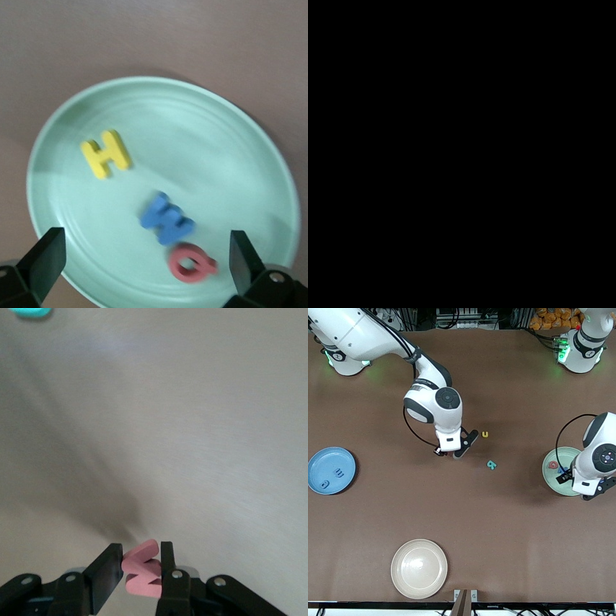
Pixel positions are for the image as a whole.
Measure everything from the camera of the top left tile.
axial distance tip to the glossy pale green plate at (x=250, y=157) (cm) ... 3.1
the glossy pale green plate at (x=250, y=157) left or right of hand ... right
